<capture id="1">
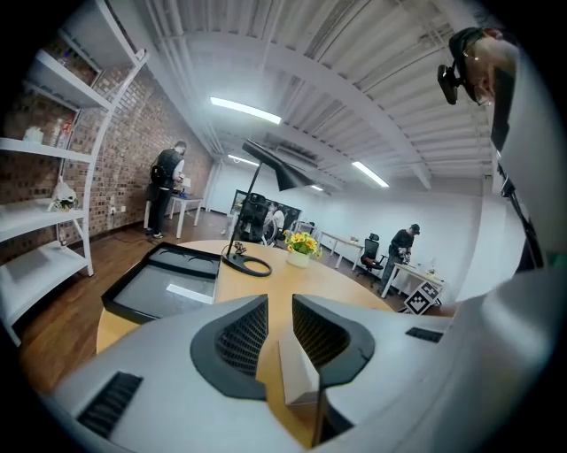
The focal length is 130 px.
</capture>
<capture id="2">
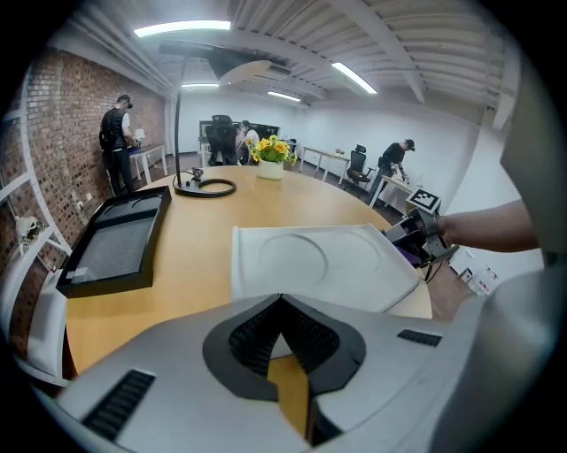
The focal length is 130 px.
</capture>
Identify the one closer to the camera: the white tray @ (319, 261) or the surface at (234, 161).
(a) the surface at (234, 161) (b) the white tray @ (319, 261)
b
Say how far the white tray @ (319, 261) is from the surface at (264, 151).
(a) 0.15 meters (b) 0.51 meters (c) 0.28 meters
b
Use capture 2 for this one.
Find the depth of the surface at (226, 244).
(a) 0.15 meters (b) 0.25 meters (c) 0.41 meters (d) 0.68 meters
b
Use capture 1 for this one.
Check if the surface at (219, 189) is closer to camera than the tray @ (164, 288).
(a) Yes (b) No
b
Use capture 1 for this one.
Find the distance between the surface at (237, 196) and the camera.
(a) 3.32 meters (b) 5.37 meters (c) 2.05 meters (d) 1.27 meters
b
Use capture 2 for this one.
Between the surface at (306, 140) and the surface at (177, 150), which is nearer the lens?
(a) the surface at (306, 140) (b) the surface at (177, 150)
b
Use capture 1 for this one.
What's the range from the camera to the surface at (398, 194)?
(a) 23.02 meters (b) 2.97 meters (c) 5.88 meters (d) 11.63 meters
b
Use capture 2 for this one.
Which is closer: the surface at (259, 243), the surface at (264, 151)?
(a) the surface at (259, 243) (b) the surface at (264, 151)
a
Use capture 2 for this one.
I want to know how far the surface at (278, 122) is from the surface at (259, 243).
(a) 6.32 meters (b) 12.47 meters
a
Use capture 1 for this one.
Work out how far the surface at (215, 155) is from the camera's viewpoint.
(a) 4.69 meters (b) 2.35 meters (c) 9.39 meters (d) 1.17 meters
a
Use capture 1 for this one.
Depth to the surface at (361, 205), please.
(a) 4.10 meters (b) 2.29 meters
a
